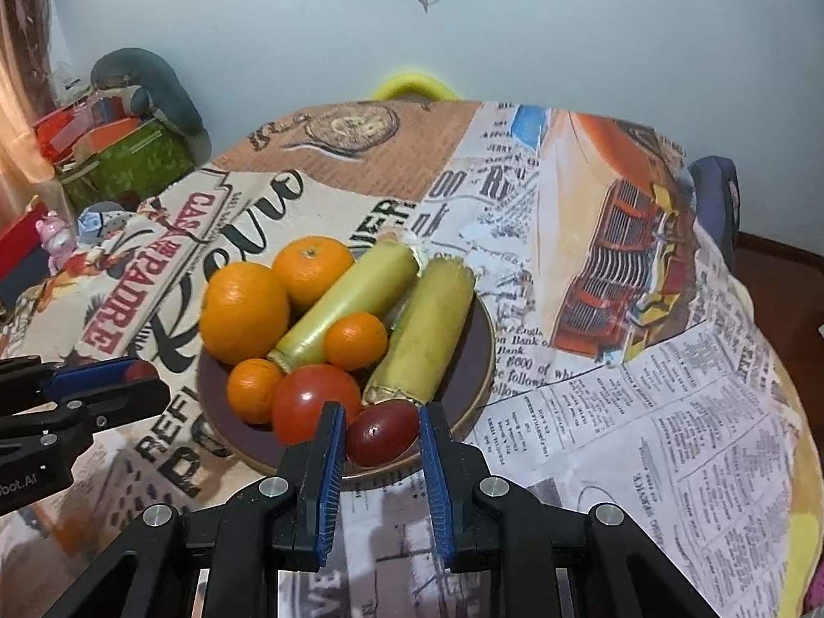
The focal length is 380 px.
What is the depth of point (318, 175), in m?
0.425
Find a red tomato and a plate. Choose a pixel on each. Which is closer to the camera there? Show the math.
Red tomato: pixel (301, 393), depth ≈ 18.1 cm
Plate: pixel (463, 391), depth ≈ 20.5 cm
Comparison: 18.1 < 20.5
Closer to the camera: red tomato
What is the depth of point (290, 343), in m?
0.219
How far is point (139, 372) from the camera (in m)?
0.162
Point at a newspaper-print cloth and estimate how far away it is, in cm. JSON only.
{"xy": [641, 391], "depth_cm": 19.2}
